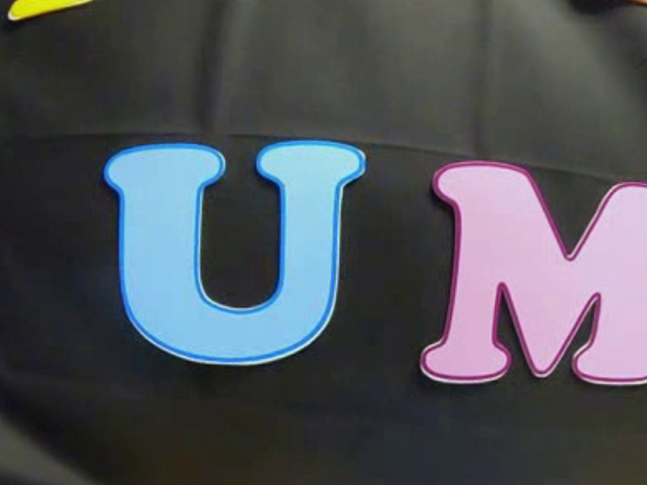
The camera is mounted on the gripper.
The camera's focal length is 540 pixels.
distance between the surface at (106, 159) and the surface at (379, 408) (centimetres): 53.3
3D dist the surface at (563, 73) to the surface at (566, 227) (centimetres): 24.5
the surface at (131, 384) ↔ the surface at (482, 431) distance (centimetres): 48.6
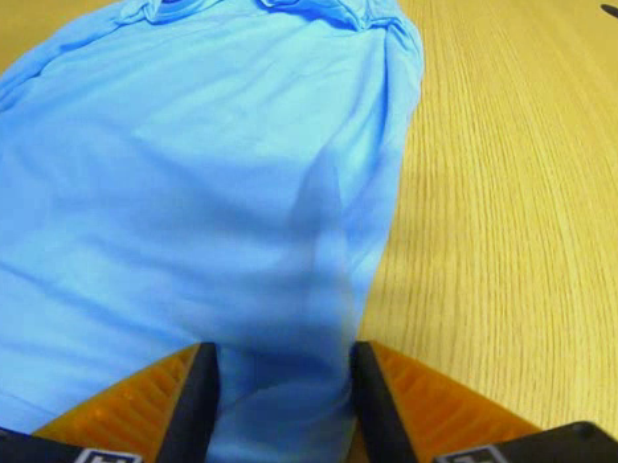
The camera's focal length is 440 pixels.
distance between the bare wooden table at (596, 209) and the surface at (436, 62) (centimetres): 17.3
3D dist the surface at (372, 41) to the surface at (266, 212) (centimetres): 19.1
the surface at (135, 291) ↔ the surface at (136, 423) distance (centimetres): 8.4
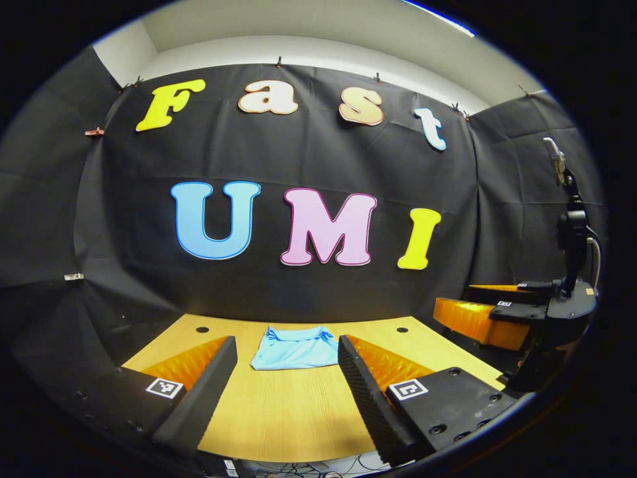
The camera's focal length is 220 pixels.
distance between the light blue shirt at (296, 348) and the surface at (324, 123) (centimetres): 95.3
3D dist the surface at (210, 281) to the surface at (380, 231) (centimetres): 69.9
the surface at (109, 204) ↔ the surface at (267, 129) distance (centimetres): 75.9
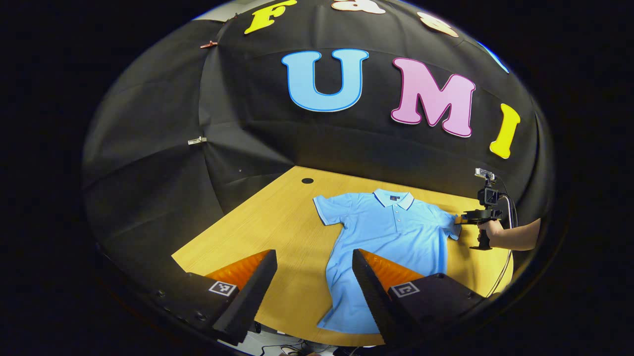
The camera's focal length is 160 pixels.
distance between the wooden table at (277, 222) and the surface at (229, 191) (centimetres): 48.5
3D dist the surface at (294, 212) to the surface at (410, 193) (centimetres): 49.8
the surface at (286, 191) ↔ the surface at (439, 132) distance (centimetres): 64.7
